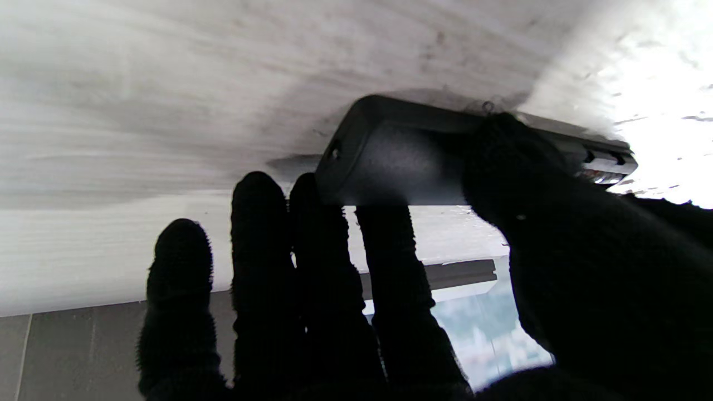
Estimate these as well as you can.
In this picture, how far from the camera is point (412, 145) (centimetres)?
7.8 centimetres.
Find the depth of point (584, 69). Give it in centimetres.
7.6 centimetres.
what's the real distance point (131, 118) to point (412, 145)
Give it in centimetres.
6.4 centimetres.
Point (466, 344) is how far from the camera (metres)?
0.690 metres.
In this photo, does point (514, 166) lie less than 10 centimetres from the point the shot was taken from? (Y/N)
Y.
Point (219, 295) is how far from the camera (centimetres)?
47.5 centimetres.
